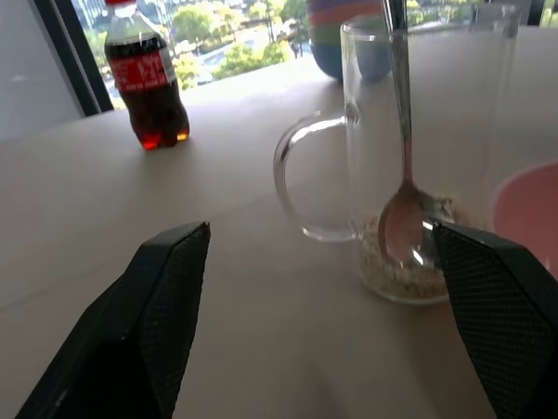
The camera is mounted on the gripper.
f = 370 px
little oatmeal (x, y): (402, 274)
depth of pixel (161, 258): 7cm
